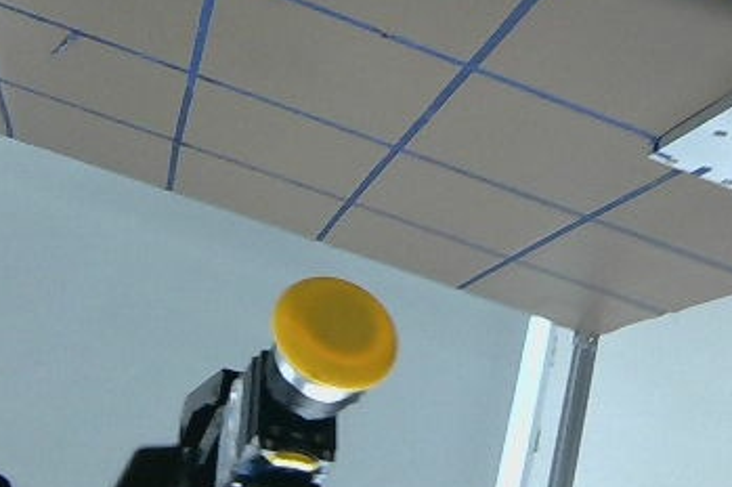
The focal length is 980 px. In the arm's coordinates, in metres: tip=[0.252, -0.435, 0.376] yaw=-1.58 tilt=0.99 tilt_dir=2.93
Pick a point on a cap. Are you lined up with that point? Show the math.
Cap: pixel (334, 330)
Spot straight below the gripper: above the picture
Error right in the picture ≈ -0.056 m
Error up in the picture ≈ -0.154 m
Picture right, in the arm's axes = (cos(yaw), sin(yaw)) = (cos(-1.58), sin(-1.58)) = (-0.009, -1.000)
Picture up, in the arm's axes = (-sin(yaw), cos(yaw)) = (1.000, -0.009)
Move = error right × picture right + error up × picture up = -0.056 × (-0.009, -1.000) + (-0.154) × (1.000, -0.009) = (-0.153, 0.057) m
Target = tip + move = (0.252, -0.435) + (-0.153, 0.057) = (0.099, -0.378) m
Distance to move = √((-0.153)² + 0.057²) = 0.163 m
Lined up (within 0.02 m)? 0.163 ≥ 0.02, so no
